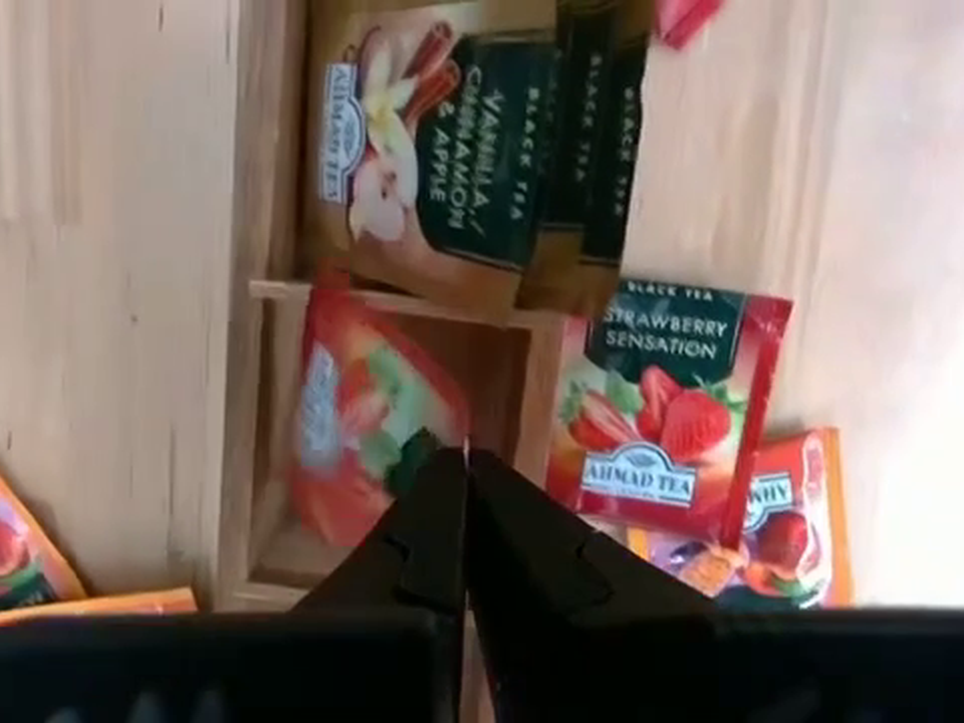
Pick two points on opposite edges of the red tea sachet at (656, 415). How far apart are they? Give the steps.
True size ≈ 7.2 cm
Endpoints: (634, 522), (685, 286)
Size in pixels = √((685 − 634)² + (522 − 286)²) = 241 px
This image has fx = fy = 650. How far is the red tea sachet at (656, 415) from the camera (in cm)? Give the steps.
Distance = focal length × true size ÷ size in pixels = 650 × 7.2 ÷ 241 = 19.4 cm
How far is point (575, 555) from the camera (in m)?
0.068
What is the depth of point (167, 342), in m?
0.207
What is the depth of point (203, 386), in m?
0.209
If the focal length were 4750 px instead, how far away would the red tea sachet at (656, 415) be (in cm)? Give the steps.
Distance = focal length × true size ÷ size in pixels = 4750 × 7.2 ÷ 241 = 141.9 cm
